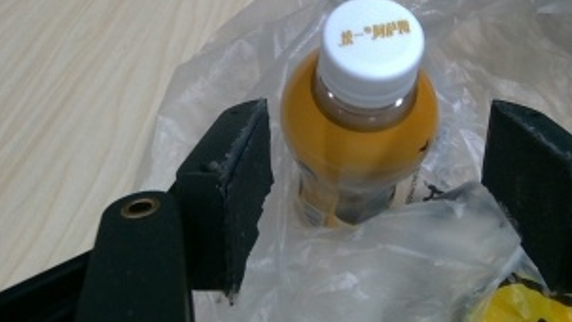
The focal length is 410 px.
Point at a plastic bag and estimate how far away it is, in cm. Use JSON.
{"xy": [518, 42], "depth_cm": 31.6}
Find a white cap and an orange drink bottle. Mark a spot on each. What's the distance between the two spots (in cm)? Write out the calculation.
White cap: pixel (372, 44), depth: about 11.4 cm
Orange drink bottle: pixel (358, 99), depth: about 12.0 cm
Difference in the image plane: about 1.6 cm
Depth difference = 12.0 - 11.4 = 0.6 cm
Straight-line distance = sqrt(difference in the image plane^2 + depth difference^2) = sqrt(1.6^2 + 0.6^2) = 1.7 cm
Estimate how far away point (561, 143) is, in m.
0.08
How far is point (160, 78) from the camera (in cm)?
29.3
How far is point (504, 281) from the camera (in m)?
0.21
